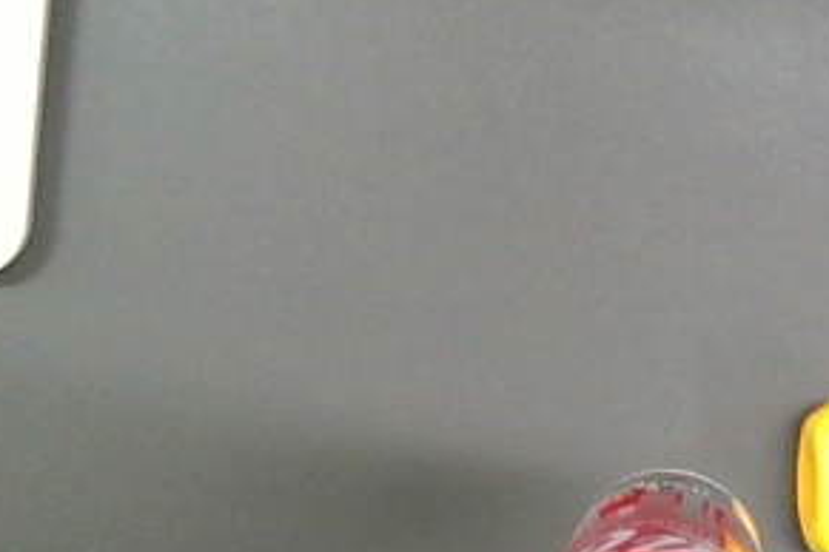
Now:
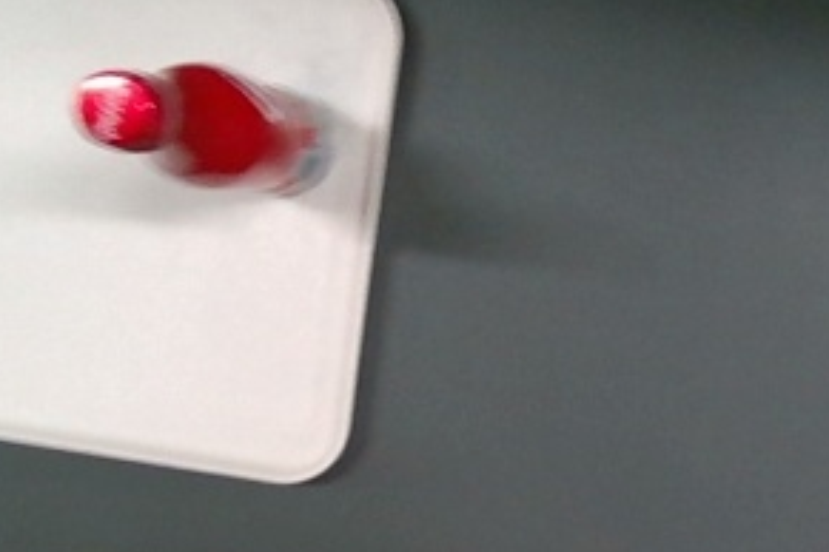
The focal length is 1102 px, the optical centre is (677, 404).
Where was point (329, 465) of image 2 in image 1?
[8, 262]
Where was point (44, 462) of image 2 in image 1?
out of view
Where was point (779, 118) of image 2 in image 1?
out of view
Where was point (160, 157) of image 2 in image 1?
out of view
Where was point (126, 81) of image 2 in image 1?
out of view
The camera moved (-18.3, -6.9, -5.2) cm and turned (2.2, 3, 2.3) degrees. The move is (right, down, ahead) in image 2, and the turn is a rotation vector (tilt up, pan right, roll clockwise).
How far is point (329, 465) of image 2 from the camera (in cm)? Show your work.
Match in image 1: (8, 262)
Lens distortion: small
Without the rotation = (8, 262) rotated by (-2.2, -3, -2.3) degrees = (-75, 330)
Disparity in x = -75 - 329 = -404 px
Pixels from centre = -75 - 677 = -752 px
Depth = (focal length * move right - pixels from centre * move ahead) / disparity = (1102 * (-18.3) - (-752) * (-5.2)) / (-404) = (-20166.6 - 3910.4) / (-404) = -24077 / (-404) = 59.6 cm
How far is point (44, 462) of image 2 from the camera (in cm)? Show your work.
Match in image 1: out of view, so can't triangulate
Depth by eye ≈ 58.1 cm
